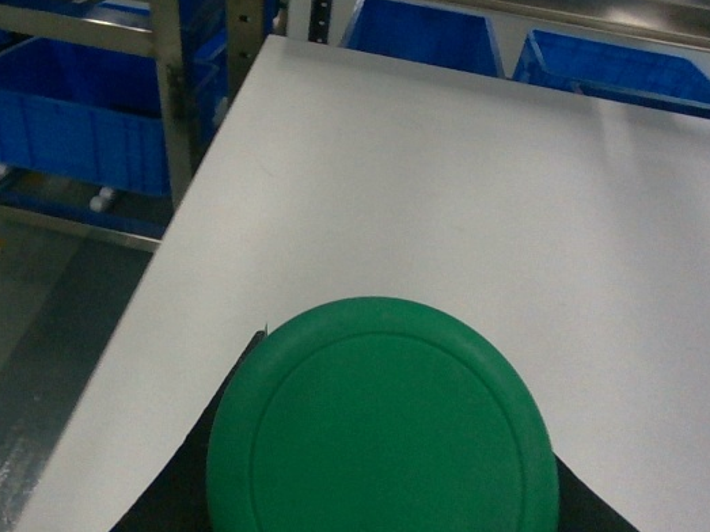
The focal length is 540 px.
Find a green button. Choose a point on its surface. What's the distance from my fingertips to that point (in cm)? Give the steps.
Where the fingertips would meet: pixel (346, 350), depth ≈ 10.1 cm
Green button: pixel (382, 428), depth ≈ 6.5 cm
Forward = object depth − fingertip depth = 6.5 − 10.1 = -3.6 cm
Right of the fingertips ≈ 0.1 cm
Down from the fingertips ≈ 0.1 cm
Straight-line distance = √(forward² + right² + down²) = √((-3.6)² + 0.1² + 0.1²) = 3.6 cm
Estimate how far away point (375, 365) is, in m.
0.068
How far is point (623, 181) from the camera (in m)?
0.460
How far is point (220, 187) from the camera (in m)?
0.412
